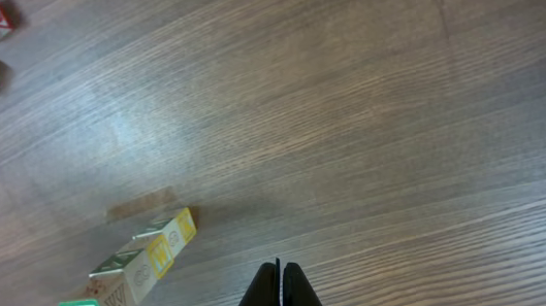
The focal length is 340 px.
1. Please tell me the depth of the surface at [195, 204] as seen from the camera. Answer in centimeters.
35.0
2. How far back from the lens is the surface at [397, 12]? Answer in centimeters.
28.1
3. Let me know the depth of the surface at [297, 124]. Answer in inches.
12.4
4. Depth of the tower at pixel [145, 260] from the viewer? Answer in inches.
10.3
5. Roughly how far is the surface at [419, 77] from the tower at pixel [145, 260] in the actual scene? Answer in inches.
10.8
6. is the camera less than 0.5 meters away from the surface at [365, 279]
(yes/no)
yes
